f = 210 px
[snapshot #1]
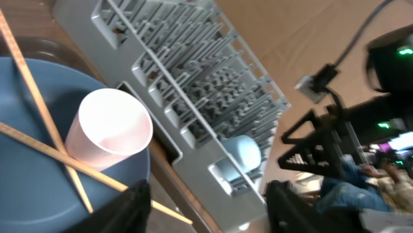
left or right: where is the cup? left
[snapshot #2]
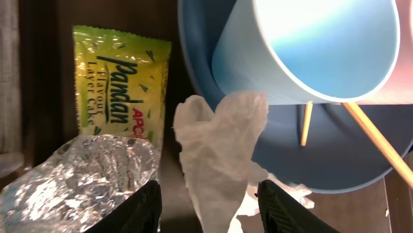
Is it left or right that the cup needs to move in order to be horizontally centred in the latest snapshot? left
